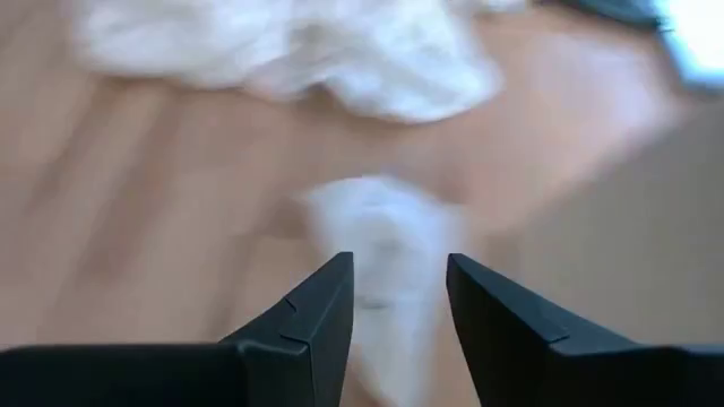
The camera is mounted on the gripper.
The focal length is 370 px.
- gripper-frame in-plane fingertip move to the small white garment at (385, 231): 0.1 in right, 2.2 in down
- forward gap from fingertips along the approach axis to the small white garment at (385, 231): 5.9 in
